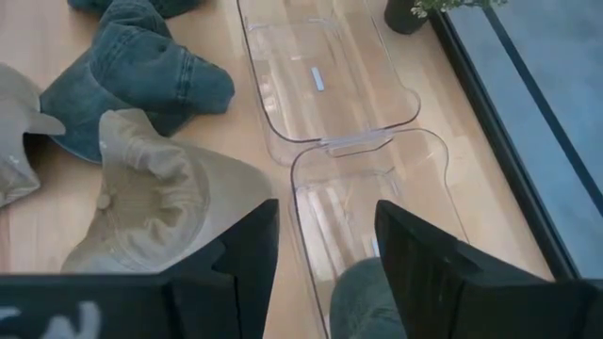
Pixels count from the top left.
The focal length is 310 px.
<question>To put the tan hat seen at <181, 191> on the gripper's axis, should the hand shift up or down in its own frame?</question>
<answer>Down</answer>
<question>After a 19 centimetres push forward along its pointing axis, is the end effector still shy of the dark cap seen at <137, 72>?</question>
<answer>Yes</answer>
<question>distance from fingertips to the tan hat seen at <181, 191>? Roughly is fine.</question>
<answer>Roughly 24 centimetres</answer>
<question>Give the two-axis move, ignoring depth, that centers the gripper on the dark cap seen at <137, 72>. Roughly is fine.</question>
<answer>19 centimetres left, 4 centimetres up</answer>
